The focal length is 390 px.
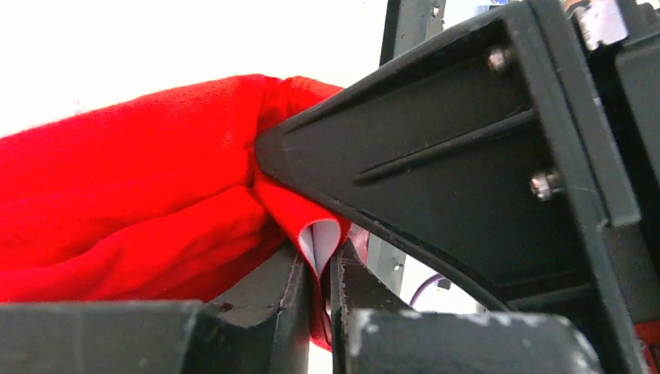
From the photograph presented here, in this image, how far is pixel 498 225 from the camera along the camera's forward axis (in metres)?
0.093

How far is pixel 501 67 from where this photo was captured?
3.42 inches

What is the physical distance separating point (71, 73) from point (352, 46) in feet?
0.500

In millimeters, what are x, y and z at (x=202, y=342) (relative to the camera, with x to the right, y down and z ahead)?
(-12, 14, 36)

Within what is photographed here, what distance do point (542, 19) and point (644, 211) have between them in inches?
1.87

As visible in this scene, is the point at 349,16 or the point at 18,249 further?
the point at 349,16

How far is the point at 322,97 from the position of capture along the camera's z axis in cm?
13.1

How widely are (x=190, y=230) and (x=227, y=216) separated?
12 millimetres

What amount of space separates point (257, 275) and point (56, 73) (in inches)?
2.41

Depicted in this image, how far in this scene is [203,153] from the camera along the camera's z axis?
0.110 m

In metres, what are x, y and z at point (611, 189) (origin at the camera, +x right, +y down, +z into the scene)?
(0.056, 0.000, 0.075)

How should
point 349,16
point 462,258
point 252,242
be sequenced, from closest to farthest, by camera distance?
1. point 462,258
2. point 252,242
3. point 349,16

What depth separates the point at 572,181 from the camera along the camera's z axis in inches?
3.02

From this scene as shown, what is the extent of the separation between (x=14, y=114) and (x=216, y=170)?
0.156ft

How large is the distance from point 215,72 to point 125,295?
70mm

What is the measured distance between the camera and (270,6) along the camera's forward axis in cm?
14.0

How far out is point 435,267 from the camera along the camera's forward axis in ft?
0.320

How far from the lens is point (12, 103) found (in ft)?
0.247

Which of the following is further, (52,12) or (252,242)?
(252,242)

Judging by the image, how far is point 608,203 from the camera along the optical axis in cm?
7.5

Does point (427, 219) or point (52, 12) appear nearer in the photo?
point (52, 12)

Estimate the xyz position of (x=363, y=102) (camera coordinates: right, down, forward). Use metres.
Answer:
(0.009, -0.023, 0.106)

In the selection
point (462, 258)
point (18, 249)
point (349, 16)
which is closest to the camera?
point (18, 249)
